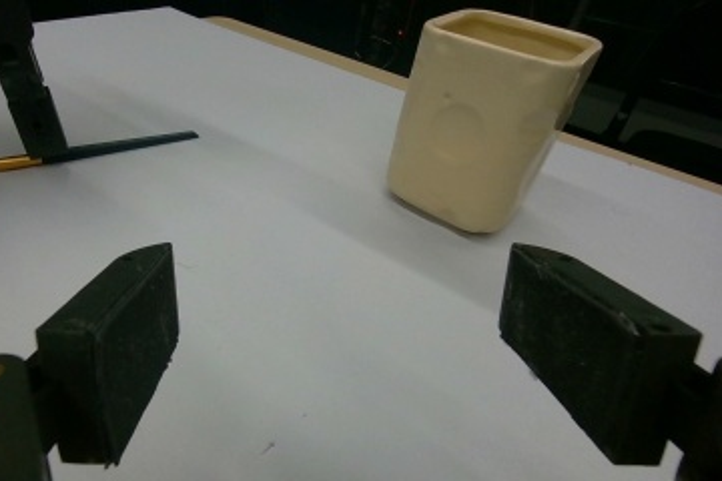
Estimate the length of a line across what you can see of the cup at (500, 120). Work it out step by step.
Physical span ≈ 8.4 cm
Edge pixels: (410, 75), (549, 145)
Span in pixels = √((549 − 410)² + (145 − 75)²) = 156 px
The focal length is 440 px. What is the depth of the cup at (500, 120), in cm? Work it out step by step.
Depth = focal length × physical span / span in pixels = 440 × 8.4 / 156 = 23.7 cm
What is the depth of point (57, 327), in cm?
6.3
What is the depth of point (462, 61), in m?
0.220
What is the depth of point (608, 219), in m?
0.308
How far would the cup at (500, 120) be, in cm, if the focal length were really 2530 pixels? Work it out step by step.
Depth = focal length × physical span / span in pixels = 2530 × 8.4 / 156 = 136.2 cm
